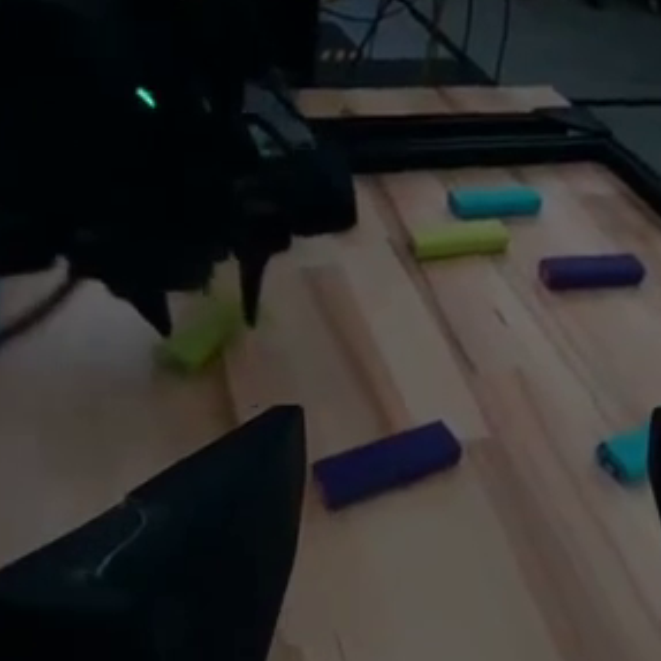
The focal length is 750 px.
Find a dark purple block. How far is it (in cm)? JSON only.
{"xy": [397, 459], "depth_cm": 38.1}
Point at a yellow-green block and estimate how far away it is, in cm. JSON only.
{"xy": [203, 332], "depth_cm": 44.2}
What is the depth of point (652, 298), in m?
0.546
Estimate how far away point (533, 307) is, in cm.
52.1
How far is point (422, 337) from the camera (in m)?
0.480
